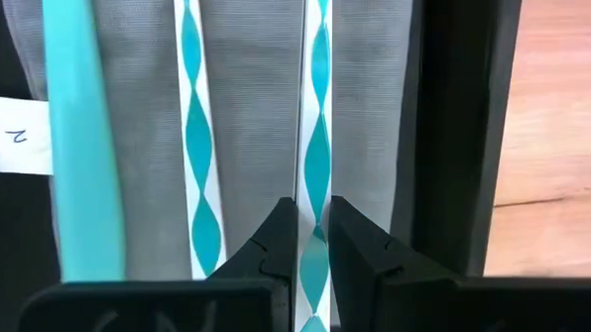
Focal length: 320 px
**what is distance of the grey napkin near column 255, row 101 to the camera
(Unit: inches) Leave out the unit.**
4.5

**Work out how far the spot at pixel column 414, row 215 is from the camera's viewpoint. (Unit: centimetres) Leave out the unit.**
14.2

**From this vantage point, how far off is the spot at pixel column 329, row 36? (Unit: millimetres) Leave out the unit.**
106

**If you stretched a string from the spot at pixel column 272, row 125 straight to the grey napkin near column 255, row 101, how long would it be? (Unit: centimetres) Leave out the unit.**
1.0

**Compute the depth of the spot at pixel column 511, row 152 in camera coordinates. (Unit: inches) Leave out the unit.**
5.7

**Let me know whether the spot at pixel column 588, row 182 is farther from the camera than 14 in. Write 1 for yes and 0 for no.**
0

